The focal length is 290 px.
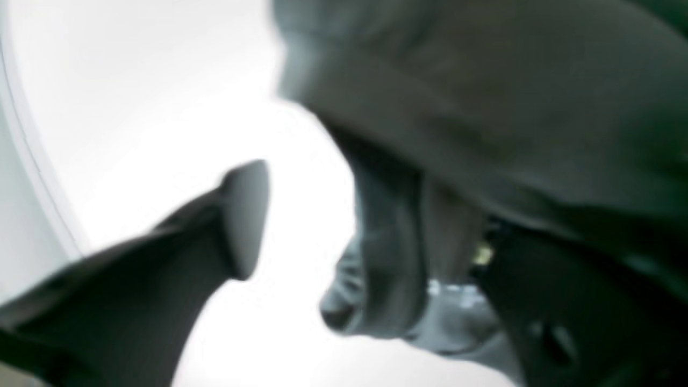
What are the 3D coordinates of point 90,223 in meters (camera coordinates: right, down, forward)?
(-0.302, 0.032, 0.336)

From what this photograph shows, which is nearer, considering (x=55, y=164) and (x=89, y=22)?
(x=89, y=22)

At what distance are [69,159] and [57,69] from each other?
0.351ft

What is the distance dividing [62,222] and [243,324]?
327 millimetres

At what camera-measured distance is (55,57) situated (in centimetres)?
19.3

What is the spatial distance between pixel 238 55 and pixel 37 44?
7.35 inches

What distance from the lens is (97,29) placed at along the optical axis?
157 millimetres

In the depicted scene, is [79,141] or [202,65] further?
[79,141]

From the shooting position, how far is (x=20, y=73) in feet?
0.75

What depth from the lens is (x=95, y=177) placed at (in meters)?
0.26

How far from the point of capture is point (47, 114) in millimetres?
244

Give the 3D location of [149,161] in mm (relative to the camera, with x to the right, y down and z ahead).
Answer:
(-140, -25, 203)

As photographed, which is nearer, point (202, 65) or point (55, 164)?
point (202, 65)

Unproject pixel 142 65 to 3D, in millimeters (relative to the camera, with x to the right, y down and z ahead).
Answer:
(-111, -70, 155)

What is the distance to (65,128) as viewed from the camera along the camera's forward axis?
0.789 ft

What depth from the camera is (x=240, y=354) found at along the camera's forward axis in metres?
0.31

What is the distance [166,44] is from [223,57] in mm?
36

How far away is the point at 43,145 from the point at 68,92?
0.414ft

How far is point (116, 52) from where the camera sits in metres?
0.16

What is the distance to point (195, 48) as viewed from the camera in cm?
13.2

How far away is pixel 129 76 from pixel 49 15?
0.07 m
